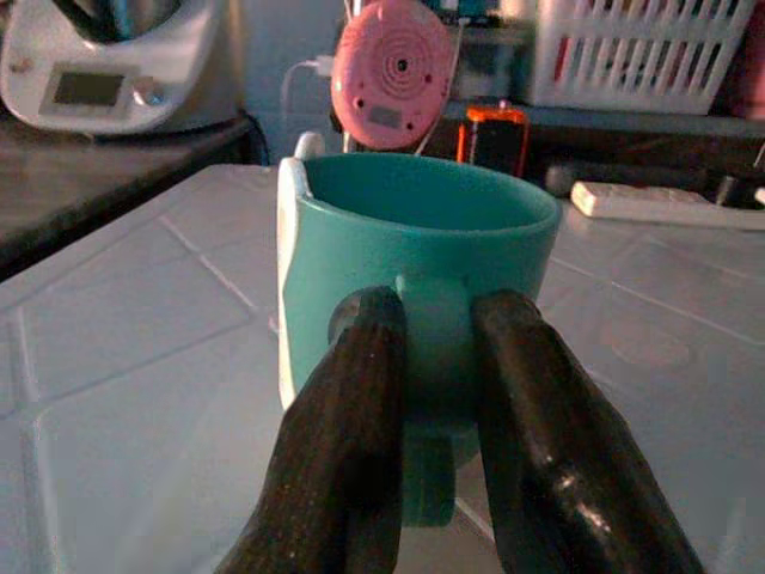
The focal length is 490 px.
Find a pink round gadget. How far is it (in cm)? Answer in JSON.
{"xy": [405, 72], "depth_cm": 50.9}
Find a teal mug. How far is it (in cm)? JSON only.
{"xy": [417, 263], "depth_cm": 10.4}
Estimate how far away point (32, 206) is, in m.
0.408
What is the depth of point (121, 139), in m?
0.670
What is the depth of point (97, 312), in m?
0.263
